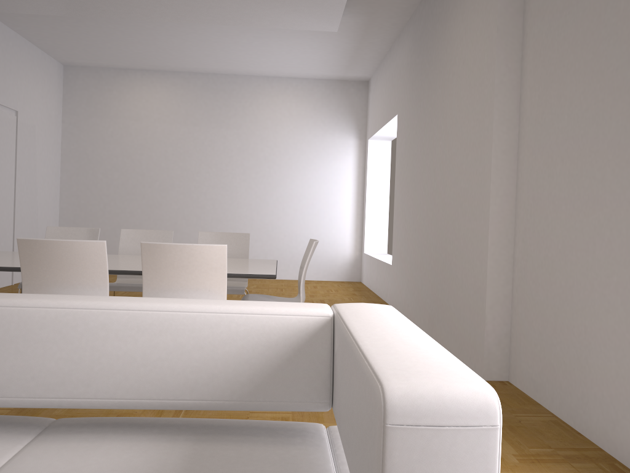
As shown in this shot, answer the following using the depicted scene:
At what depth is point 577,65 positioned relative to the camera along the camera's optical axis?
10.0 ft

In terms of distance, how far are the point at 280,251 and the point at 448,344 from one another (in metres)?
5.19

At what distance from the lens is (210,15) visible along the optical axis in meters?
6.15

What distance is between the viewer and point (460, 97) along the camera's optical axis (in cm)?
451

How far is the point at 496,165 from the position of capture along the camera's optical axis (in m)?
3.79

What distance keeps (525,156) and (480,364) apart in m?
1.49

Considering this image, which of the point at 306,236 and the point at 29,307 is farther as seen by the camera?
the point at 306,236

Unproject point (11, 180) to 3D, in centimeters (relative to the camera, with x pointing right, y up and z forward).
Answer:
(-418, 62, 752)

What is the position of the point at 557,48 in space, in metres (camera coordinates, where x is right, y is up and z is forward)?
(1.46, 1.07, 3.30)

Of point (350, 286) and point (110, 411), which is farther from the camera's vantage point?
point (350, 286)

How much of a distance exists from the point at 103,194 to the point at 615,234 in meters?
8.33

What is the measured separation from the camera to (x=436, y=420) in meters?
0.78

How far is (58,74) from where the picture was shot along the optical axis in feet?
29.6

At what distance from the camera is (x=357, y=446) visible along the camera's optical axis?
3.17ft

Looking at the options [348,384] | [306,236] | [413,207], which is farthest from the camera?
[306,236]

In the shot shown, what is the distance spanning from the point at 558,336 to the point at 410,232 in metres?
2.98

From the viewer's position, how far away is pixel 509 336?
3816mm

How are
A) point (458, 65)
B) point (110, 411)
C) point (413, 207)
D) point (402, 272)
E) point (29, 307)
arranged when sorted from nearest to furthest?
point (29, 307) → point (110, 411) → point (458, 65) → point (413, 207) → point (402, 272)

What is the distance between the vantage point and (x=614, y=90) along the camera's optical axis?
8.89 feet

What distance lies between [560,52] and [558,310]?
153 centimetres

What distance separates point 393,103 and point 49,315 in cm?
642

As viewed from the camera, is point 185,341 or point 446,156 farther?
point 446,156

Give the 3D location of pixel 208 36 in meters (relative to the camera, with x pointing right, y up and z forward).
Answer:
(-1.44, 2.56, 7.42)
